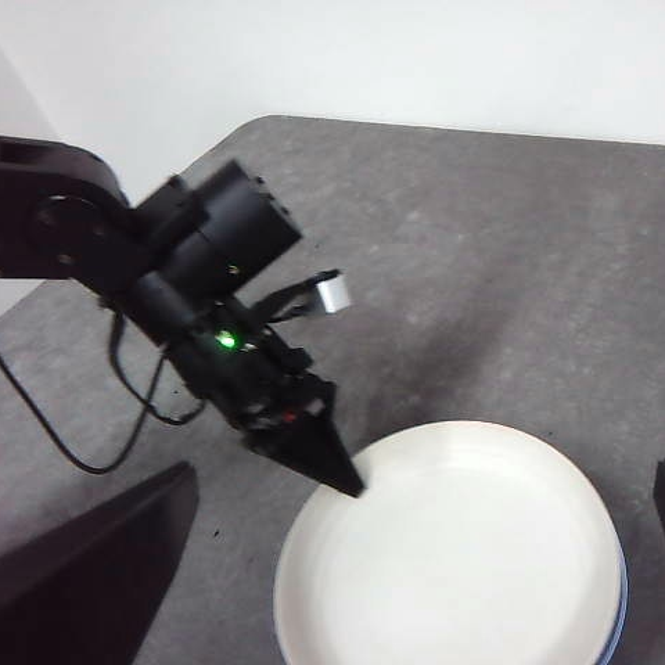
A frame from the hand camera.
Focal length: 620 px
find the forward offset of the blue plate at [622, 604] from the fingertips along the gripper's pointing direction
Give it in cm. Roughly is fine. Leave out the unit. 16
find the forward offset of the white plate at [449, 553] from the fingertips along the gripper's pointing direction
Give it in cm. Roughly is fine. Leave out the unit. 23
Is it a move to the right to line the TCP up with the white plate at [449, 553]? Yep.
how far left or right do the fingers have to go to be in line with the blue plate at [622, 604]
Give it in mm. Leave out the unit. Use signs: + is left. -106
